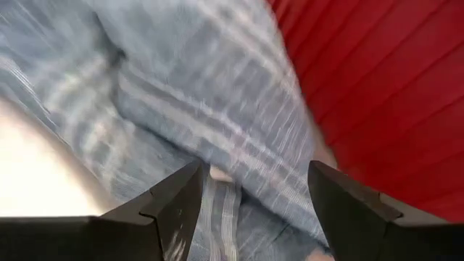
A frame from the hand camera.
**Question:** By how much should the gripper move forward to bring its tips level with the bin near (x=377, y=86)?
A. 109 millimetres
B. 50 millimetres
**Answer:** A

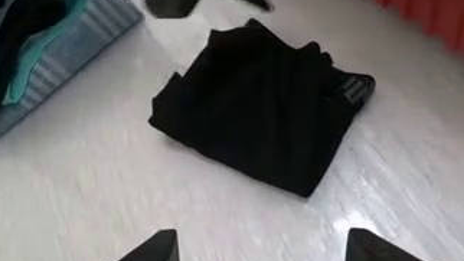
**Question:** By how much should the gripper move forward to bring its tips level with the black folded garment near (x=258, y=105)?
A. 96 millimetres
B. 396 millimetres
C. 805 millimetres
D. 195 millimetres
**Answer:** B

